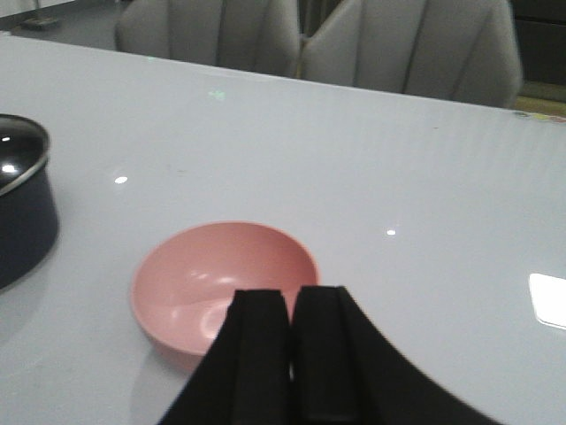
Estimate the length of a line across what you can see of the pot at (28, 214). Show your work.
Physical size ≈ 14.1 cm
Edges: (29, 119), (29, 270)
Apparent size = 270 - 119 = 151 px
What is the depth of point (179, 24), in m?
1.152
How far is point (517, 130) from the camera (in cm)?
69.5
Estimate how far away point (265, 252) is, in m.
0.373
